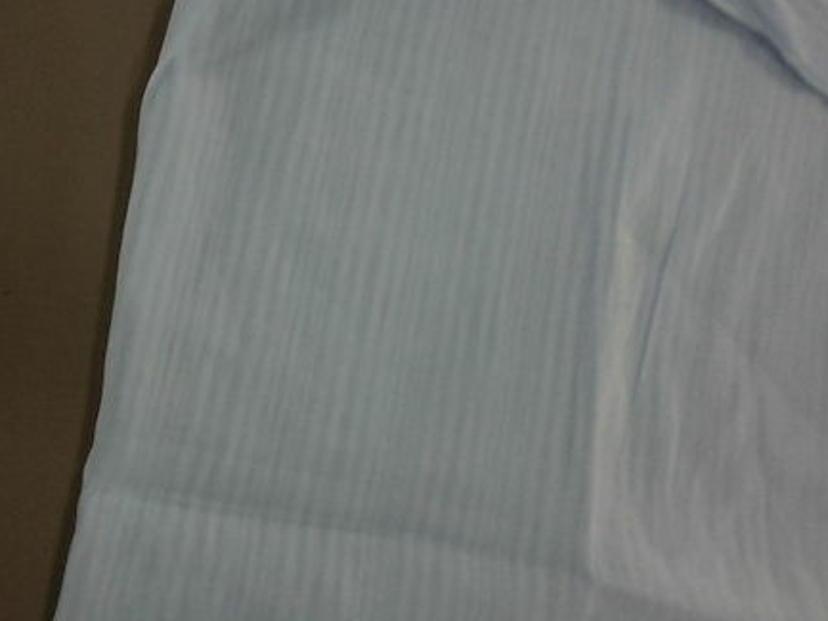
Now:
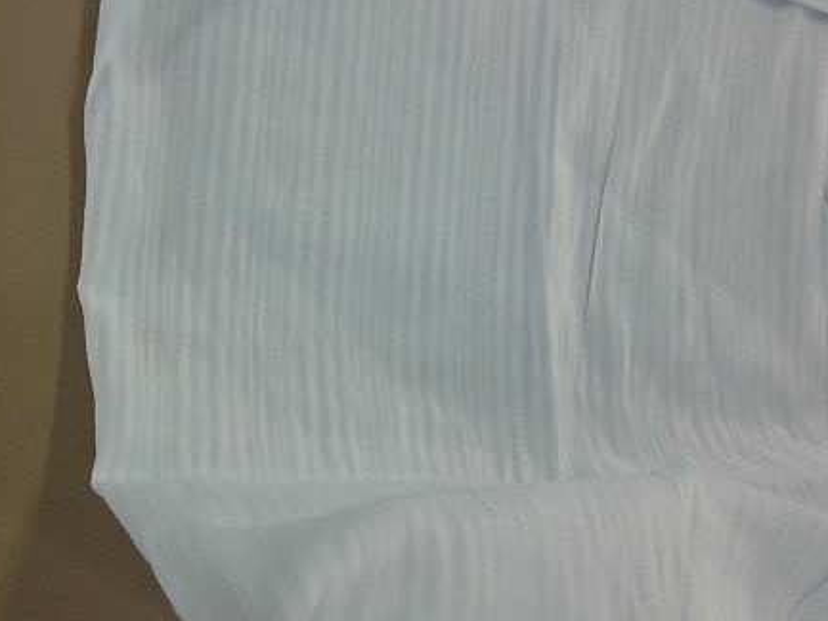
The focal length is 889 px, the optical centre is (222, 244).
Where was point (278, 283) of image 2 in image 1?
[318, 310]
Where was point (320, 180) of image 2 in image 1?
[374, 212]
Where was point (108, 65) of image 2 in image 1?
[177, 65]
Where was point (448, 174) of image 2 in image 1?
[505, 227]
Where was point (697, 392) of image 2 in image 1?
[745, 496]
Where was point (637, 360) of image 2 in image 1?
[684, 452]
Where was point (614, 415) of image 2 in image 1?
[656, 507]
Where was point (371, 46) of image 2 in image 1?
[441, 90]
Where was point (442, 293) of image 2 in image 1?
[487, 347]
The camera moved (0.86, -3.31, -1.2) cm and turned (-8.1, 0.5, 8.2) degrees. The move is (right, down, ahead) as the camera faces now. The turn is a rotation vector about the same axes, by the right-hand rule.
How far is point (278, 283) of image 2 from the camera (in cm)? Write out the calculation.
Match in image 1: (318, 310)
Lens distortion: small
Corrected for the turn = (318, 310) rotated by (8.1, -0.5, -8.2) degrees = (310, 171)
Shift in y = 171 - 283 = -112 px
Pixels from centre = 171 - 244 = -73 px
Depth = (focal length * move down - pixels from centre * move ahead) / shift = (889 * (-3.31) - (-73) * (-1.2)) / (-112) = (-2942.59 - 87.6) / (-112) = -3030.19 / (-112) = 27.1 cm
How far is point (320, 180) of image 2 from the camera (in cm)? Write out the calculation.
Match in image 1: (374, 212)
Lens distortion: small
Corrected for the turn = (374, 212) rotated by (8.1, -0.5, -8.2) degrees = (353, 64)
Shift in y = 64 - 180 = -116 px
Pixels from centre = 64 - 244 = -180 px
Depth = (focal length * move down - pixels from centre * move ahead) / shift = (889 * (-3.31) - (-180) * (-1.2)) / (-116) = (-2942.59 - 216) / (-116) = -3158.59 / (-116) = 27.2 cm
